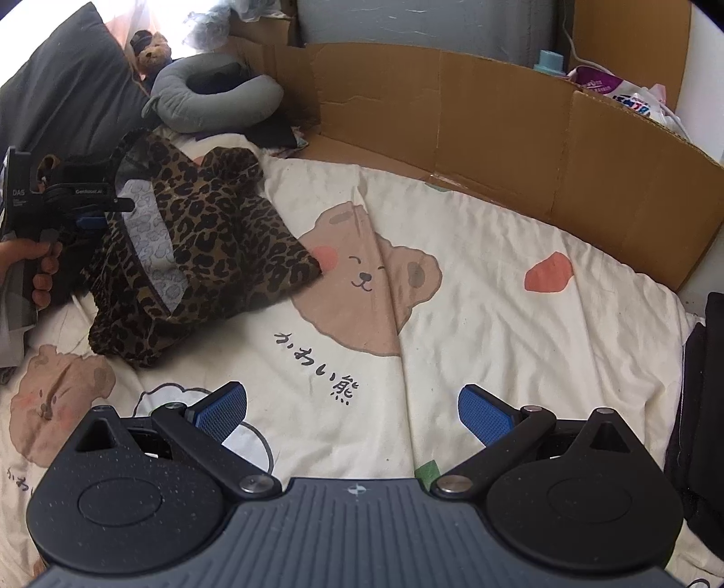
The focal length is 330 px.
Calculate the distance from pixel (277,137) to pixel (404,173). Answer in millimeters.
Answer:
The distance from pixel (277,137) to pixel (404,173) is 268 millimetres.
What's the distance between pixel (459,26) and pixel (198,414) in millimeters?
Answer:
The 3D distance between pixel (459,26) and pixel (198,414) comes to 555 millimetres.
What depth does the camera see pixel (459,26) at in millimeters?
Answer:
Measured from the camera, pixel (459,26) is 354 millimetres away.
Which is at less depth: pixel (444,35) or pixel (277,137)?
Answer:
Of pixel (277,137) and pixel (444,35), the one nearer the lens is pixel (444,35).
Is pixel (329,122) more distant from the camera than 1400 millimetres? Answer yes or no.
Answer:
no
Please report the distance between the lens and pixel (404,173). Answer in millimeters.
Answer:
Pixel (404,173) appears at a camera distance of 532 millimetres.
